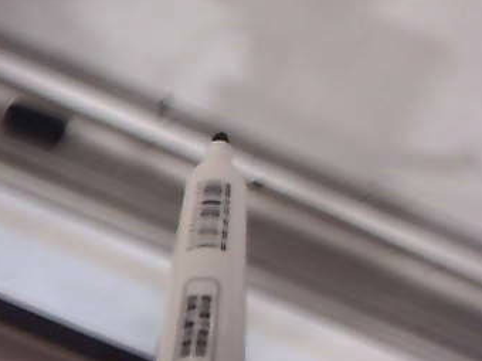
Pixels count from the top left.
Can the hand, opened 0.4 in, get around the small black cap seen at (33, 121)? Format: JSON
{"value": false}

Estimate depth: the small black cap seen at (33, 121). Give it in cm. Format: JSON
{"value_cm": 37.9}

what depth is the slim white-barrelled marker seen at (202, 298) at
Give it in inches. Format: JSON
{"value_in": 4.4}

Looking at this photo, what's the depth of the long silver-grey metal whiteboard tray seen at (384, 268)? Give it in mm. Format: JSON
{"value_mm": 399}

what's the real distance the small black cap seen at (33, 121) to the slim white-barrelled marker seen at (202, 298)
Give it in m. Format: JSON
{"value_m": 0.296}

